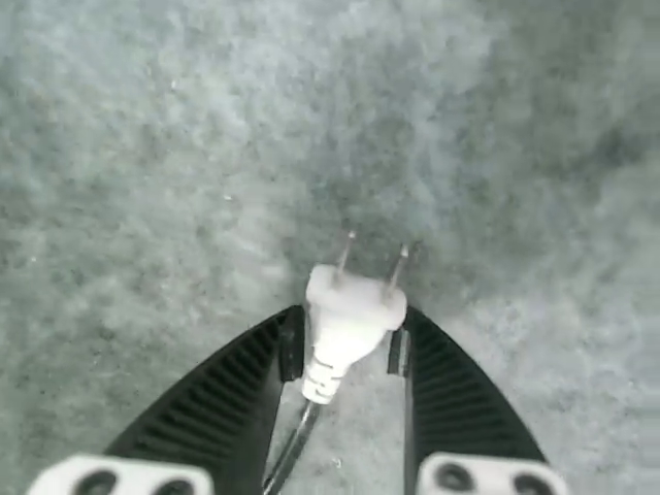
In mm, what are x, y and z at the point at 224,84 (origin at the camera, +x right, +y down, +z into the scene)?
(-25, -35, 100)

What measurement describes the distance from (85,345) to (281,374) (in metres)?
0.057

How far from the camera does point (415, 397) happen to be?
0.308ft

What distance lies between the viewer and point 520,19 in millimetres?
96

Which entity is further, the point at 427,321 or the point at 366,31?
the point at 427,321

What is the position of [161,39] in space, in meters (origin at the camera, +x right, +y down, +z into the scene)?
(-0.037, -0.043, 0.097)

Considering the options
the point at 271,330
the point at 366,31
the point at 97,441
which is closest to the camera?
the point at 366,31

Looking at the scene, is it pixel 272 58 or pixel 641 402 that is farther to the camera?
pixel 641 402

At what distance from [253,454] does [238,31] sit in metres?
0.085

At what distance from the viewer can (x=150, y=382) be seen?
5.26 inches

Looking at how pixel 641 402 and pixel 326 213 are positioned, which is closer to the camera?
pixel 326 213

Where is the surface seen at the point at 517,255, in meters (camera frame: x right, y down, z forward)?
(0.045, 0.002, 0.118)

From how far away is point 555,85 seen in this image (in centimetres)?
10.1

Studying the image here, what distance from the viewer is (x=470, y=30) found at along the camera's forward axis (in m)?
0.097

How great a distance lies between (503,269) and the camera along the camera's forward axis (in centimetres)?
11.9

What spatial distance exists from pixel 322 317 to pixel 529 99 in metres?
0.068

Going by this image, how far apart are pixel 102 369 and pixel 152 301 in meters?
0.028

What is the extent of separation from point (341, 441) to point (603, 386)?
79mm

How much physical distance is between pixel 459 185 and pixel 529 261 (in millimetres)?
28

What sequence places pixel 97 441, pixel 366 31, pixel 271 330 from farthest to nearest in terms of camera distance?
1. pixel 97 441
2. pixel 271 330
3. pixel 366 31

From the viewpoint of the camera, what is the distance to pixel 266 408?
103 mm

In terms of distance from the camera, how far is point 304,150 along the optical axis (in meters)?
0.106

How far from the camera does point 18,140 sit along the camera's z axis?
0.345 ft
